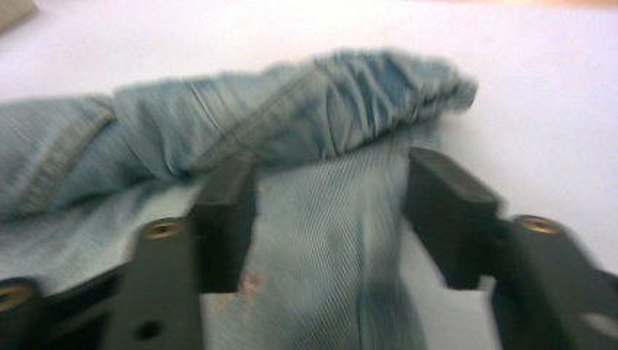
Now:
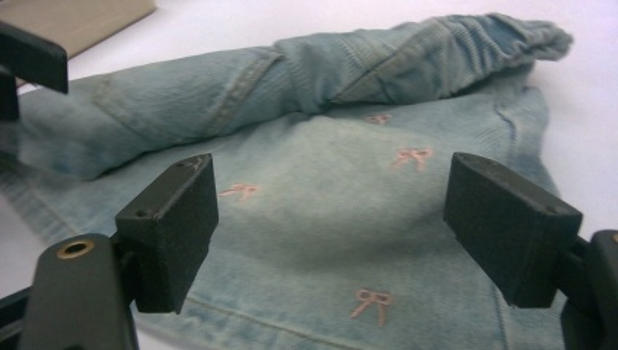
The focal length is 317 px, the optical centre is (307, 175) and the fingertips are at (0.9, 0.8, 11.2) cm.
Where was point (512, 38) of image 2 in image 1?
[404, 88]
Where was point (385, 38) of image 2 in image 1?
[244, 92]
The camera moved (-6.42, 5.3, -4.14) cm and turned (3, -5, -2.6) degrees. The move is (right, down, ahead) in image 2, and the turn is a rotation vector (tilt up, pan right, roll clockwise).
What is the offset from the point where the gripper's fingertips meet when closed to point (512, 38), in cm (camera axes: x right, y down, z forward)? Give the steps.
Match in image 1: (404, 88)
Lens distortion: small
With the camera's turn undone = (404, 88) rotated by (-3, 5, 2.6) degrees = (437, 108)
Disparity in x = 437 - 512 = -75 px
Pixels from centre = 437 - 307 = 130 px
Depth = (focal length × move right - pixels from centre × move ahead) / disparity = (317 × (-6.42) - 130 × (-4.14)) / (-75) = (-2035.14 - (-538.2)) / (-75) = -1496.94 / (-75) = 20.0 cm
Right of the camera = (x - centre x) × depth / focal length = (512 - 307) × 20.0 / 317 = 12.9 cm
Down from the camera = (y - centre y) × depth / focal length = (38 - 175) × 20.0 / 317 = -8.6 cm
Offset = (right, down, depth) - fingertips = (12.9, -8.6, 20.0) - (0.9, 0.8, 11.2) = (12.0, -9.4, 8.8) cm
Between the fingers? no
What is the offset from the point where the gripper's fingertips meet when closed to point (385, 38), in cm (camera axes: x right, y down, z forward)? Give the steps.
Match in image 1: (244, 92)
Lens distortion: small
With the camera's turn undone = (244, 92) rotated by (-3, 5, 2.6) degrees = (276, 108)
Disparity in x = 276 - 385 = -109 px
Pixels from centre = 276 - 307 = -31 px
Depth = (focal length × move right - pixels from centre × move ahead) / disparity = (317 × (-6.42) - (-31) × (-4.14)) / (-109) = (-2035.14 - 128.34) / (-109) = -2163.48 / (-109) = 19.8 cm
Right of the camera = (x - centre x) × depth / focal length = (385 - 307) × 19.8 / 317 = 4.9 cm
Down from the camera = (y - centre y) × depth / focal length = (38 - 175) × 19.8 / 317 = -8.6 cm
Offset = (right, down, depth) - fingertips = (4.9, -8.6, 19.8) - (0.9, 0.8, 11.2) = (4.0, -9.4, 8.6) cm
Between the fingers? no
